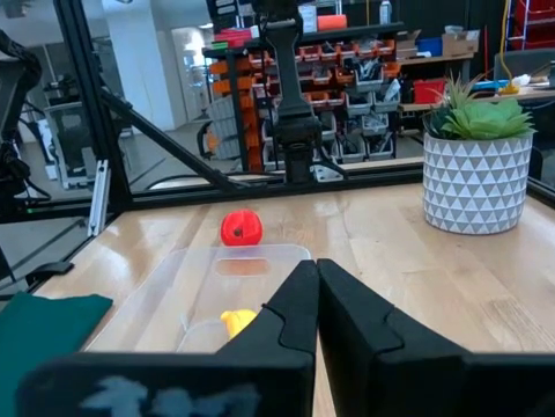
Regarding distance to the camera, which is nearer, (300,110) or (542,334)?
(542,334)

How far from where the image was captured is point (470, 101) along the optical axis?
1.632 ft

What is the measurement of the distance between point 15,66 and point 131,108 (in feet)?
0.92

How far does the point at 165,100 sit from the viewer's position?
4946 millimetres

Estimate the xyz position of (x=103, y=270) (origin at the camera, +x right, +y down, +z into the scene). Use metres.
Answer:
(-0.244, 0.087, 0.524)

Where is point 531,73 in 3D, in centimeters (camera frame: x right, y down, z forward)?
(167.0, -88.6, 244.4)

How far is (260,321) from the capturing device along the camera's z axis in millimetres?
67

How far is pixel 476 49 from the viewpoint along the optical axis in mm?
3627

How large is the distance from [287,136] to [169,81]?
4.69 metres

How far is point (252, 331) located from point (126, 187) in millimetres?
748

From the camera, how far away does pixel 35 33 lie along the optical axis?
4.18 metres

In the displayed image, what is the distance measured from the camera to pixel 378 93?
2196 millimetres

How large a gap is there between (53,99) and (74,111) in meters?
0.33

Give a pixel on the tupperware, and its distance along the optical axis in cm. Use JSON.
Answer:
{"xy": [209, 284], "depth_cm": 45.9}

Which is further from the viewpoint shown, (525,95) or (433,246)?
(525,95)

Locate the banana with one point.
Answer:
[238, 321]

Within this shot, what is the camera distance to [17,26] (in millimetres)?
4175

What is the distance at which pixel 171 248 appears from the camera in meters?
0.57

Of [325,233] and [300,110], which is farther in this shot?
[300,110]

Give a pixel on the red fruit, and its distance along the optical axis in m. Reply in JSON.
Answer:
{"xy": [239, 227], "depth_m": 0.513}
